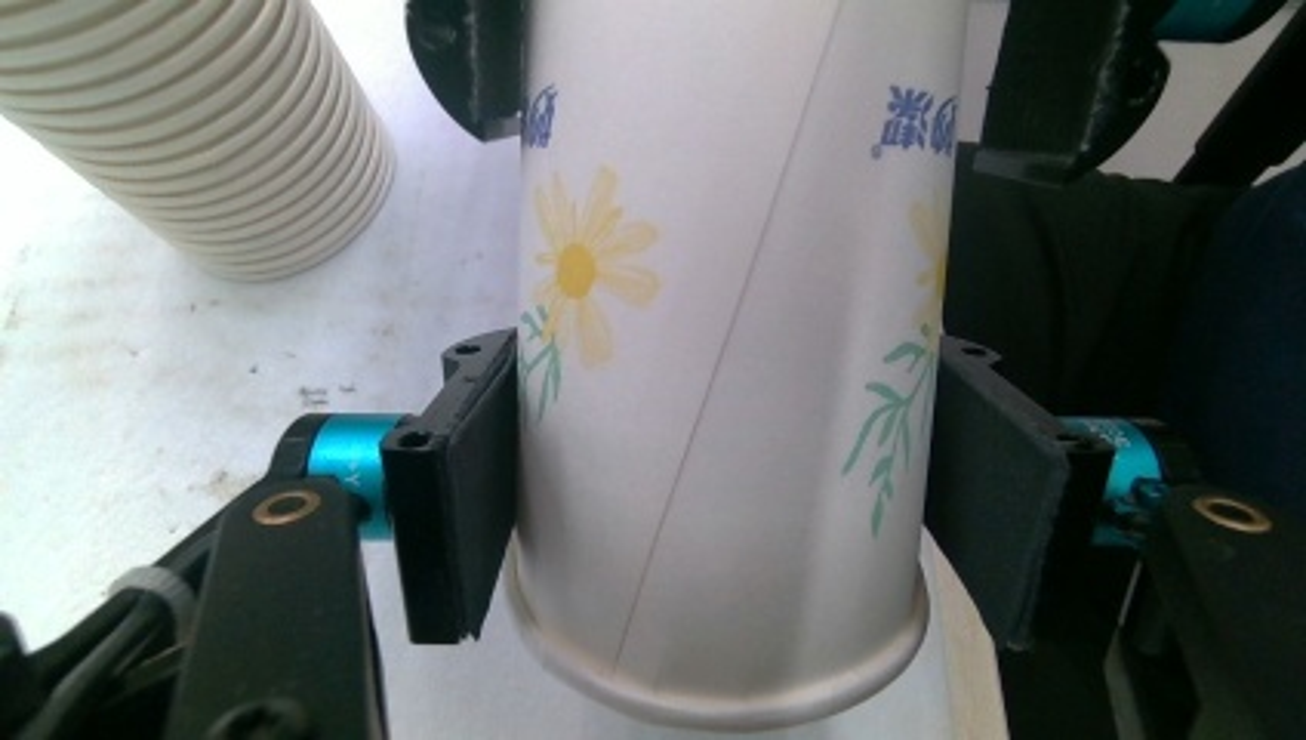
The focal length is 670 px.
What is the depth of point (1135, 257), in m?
0.29
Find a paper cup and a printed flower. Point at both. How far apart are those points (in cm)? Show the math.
Paper cup: at (737, 168), depth ≈ 6.1 cm
Printed flower: at (596, 242), depth ≈ 6.5 cm
Difference across the image ≈ 1.5 cm
Depth difference = 6.5 − 6.1 = 0.4 cm
Total distance = √(difference across the image² + depth difference²) = √(1.5² + 0.4²) = 1.6 cm
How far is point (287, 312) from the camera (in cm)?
19.7
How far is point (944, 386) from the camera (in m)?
0.08
